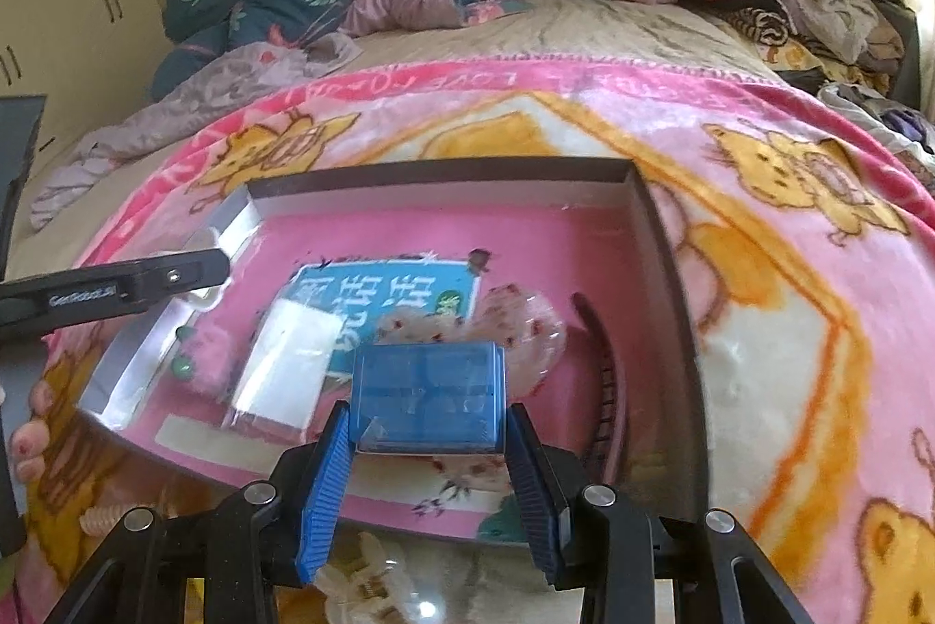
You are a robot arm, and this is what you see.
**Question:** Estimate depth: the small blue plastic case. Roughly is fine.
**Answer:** Roughly 4 in from the viewpoint.

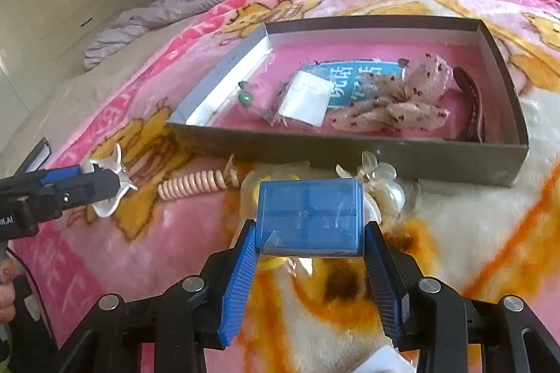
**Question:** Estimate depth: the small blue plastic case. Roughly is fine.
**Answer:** Roughly 4 in from the viewpoint.

